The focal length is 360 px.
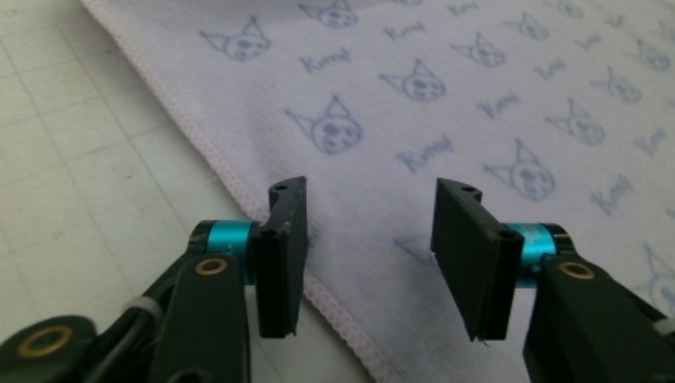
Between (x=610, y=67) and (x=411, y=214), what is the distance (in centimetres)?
18.6

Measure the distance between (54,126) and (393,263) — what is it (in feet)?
0.404

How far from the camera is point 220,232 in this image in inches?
2.91

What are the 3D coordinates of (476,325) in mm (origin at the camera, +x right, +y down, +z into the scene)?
(29, 27, 72)

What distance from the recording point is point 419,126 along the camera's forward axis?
145mm

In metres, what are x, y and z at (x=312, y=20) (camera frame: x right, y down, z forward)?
(-0.013, -0.086, 0.176)

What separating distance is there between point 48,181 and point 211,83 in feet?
0.200

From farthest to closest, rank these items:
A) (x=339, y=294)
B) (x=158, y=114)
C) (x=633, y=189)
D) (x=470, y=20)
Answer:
(x=470, y=20), (x=633, y=189), (x=158, y=114), (x=339, y=294)

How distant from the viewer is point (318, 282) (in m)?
0.091

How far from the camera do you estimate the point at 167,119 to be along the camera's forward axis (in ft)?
0.423

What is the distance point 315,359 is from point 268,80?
10.3 cm

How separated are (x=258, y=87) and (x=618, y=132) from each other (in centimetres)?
17.5

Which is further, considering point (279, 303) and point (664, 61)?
point (664, 61)

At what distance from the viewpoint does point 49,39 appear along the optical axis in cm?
14.4

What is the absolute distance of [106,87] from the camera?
13.5cm

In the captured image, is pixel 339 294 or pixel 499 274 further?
pixel 339 294

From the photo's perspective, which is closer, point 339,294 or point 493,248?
point 493,248

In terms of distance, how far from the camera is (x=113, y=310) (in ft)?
0.305

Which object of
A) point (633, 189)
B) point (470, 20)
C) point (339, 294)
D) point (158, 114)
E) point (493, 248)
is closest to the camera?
point (493, 248)

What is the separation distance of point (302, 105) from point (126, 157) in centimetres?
6.4

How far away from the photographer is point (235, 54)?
0.147 meters

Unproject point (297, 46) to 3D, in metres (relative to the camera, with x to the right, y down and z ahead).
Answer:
(-0.018, -0.067, 0.163)

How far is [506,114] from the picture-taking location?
165 mm
